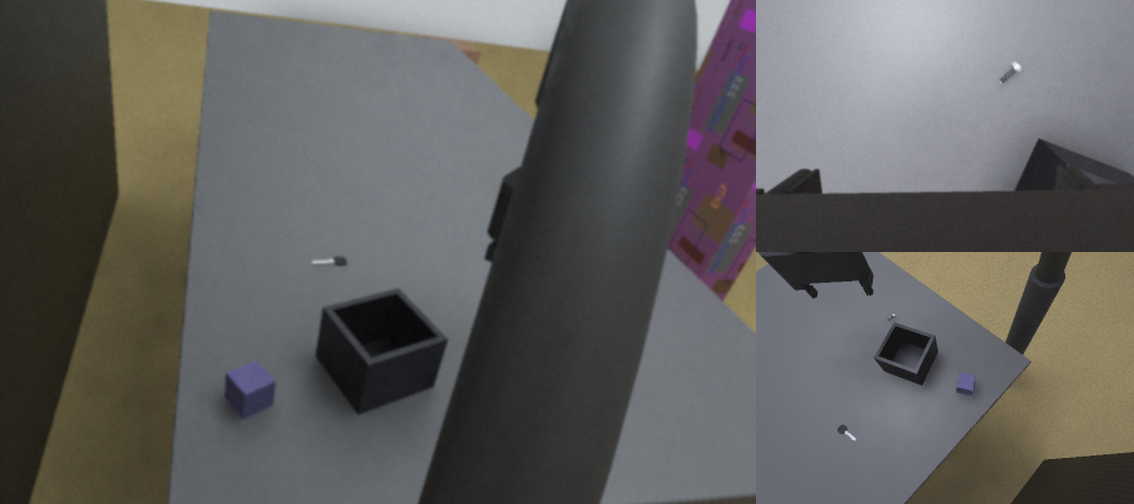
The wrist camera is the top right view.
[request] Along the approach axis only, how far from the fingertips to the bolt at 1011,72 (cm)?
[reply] Still 13.6 cm.
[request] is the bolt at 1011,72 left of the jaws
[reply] No.
